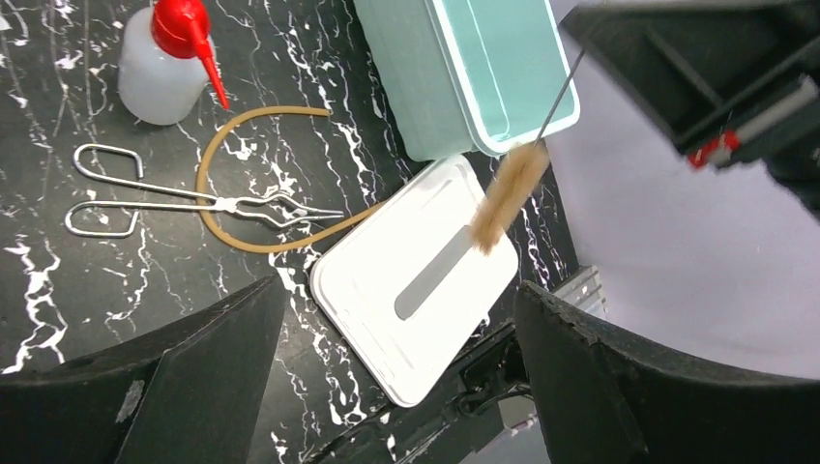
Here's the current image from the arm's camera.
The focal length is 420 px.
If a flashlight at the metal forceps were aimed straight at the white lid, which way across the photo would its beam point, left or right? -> Right.
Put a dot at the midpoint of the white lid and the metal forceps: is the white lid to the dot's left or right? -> Right.
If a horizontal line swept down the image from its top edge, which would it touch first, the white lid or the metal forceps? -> The metal forceps.
